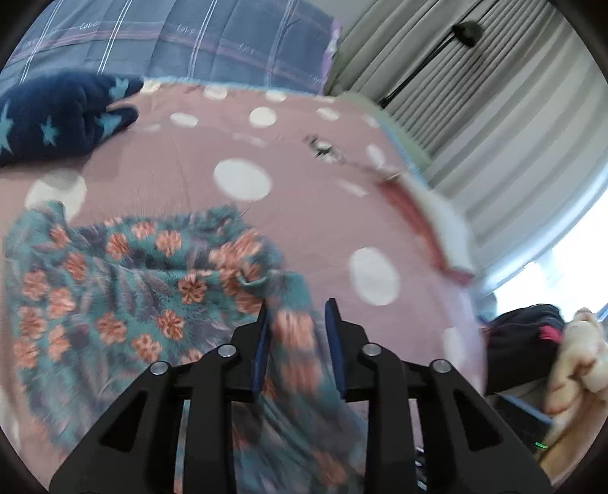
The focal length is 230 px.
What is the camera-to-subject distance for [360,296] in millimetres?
235

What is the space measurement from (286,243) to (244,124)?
40.5cm

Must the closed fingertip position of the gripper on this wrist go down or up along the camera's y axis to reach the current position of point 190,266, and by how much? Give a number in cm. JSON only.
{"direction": "up", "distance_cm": 2.2}

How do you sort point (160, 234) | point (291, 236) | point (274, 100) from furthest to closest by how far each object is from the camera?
point (274, 100) → point (291, 236) → point (160, 234)

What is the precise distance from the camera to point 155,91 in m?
0.398

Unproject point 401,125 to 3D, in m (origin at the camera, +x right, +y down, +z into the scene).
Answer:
(0.502, -0.605, 0.968)

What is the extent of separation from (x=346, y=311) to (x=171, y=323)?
0.156 meters

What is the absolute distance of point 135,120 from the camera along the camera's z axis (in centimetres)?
25.0

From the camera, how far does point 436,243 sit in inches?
14.07

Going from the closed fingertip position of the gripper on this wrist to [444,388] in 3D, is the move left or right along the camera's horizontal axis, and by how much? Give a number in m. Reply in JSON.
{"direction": "right", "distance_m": 0.045}

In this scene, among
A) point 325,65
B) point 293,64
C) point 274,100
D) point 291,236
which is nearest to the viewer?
point 291,236

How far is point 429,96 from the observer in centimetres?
82.1

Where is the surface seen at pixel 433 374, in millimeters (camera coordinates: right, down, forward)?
(44, 43, 60)

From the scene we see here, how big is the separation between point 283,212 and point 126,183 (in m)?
0.166

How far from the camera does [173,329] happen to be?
0.117 meters

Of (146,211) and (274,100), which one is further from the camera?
(274,100)

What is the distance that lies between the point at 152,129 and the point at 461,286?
24.37 inches

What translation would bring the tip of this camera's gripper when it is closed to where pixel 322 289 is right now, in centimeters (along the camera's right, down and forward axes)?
(2.1, 0.5, 8.6)

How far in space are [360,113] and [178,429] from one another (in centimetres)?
88.4

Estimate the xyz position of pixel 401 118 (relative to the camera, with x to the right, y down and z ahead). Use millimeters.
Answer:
(504, -639, 958)

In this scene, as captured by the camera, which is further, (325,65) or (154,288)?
(325,65)

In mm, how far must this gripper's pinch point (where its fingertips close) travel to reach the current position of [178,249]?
92

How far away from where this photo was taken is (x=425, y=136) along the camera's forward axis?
2.957ft

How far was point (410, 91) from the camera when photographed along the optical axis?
878 millimetres

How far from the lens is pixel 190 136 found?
254 millimetres

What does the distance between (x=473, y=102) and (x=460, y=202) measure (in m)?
0.507

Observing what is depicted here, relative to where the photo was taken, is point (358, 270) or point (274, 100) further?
point (274, 100)
